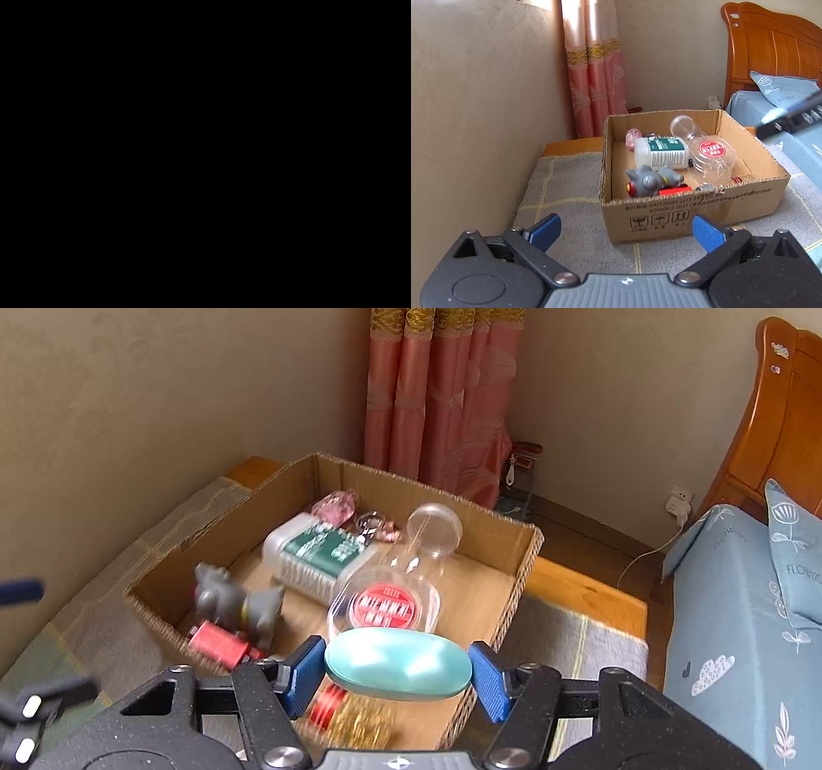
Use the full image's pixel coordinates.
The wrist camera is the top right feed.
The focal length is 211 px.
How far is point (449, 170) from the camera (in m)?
0.174
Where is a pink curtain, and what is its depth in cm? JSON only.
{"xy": [595, 69], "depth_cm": 62.0}
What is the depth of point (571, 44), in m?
0.565
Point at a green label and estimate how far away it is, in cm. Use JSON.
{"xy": [661, 152], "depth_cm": 31.3}
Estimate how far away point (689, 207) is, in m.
0.221
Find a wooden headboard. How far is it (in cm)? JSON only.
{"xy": [779, 52], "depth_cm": 99.0}
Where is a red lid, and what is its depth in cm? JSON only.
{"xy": [711, 152], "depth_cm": 30.2}
